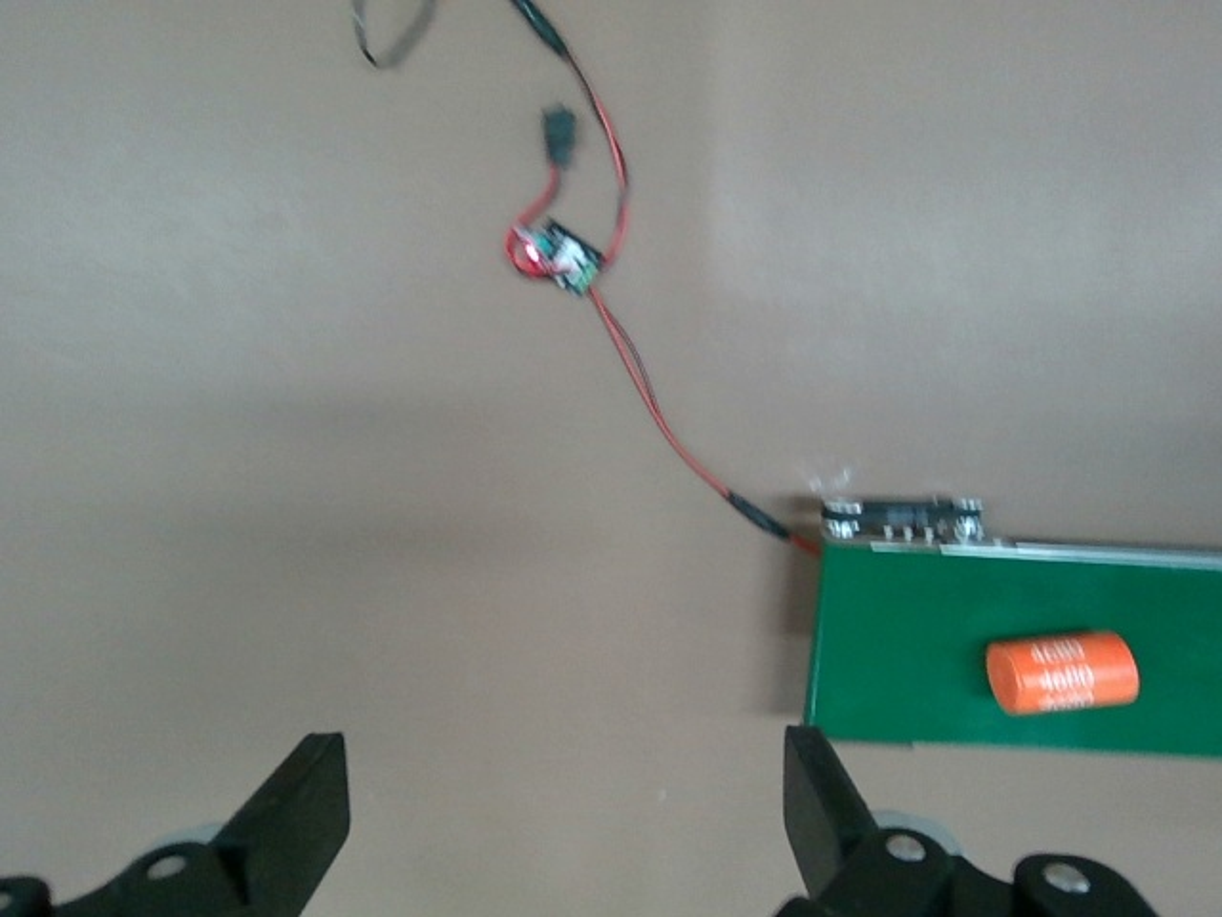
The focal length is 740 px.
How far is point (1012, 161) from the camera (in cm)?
52.6
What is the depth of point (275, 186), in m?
0.541
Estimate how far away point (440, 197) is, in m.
0.541
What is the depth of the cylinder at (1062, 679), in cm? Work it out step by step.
Actual size: about 5.0 cm
Edges: (1058, 634), (1066, 708)
Apparent size = sqrt((1066 - 1058)^2 + (708 - 634)^2) = 74 px
Distance = focal length * actual size / apparent size = 740 * 5.0 / 74 = 50.0 cm
